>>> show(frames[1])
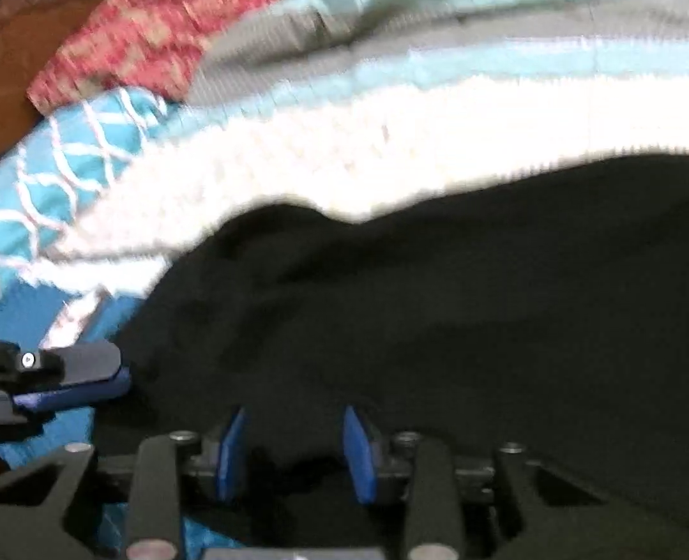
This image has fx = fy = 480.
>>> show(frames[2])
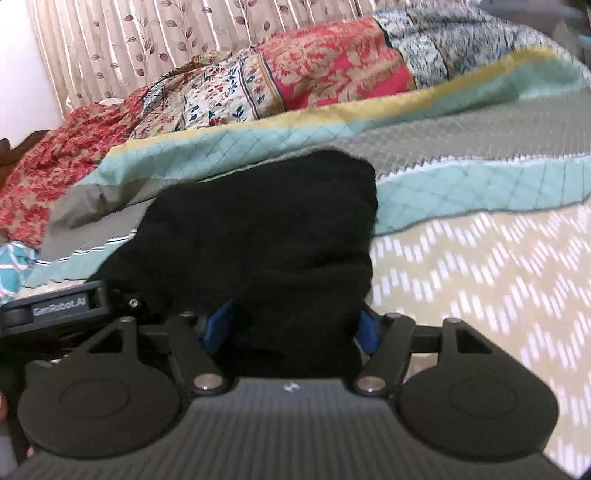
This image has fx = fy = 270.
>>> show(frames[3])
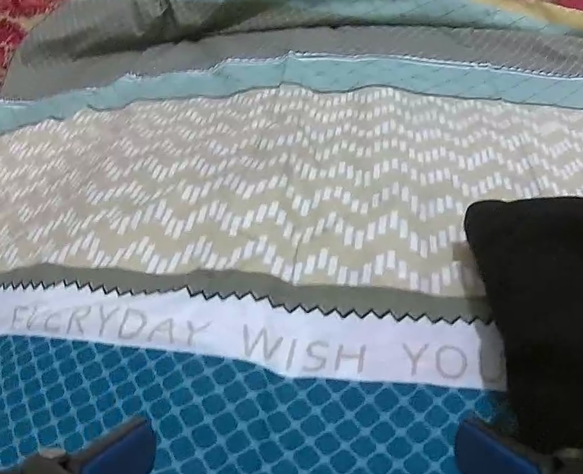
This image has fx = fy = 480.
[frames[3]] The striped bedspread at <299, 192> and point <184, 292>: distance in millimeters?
My estimate is 111 mm.
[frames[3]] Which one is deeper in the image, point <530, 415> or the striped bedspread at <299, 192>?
the striped bedspread at <299, 192>
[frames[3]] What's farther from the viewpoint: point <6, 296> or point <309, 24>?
Point <309, 24> lies farther out.
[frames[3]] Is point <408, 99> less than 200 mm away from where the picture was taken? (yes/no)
No.
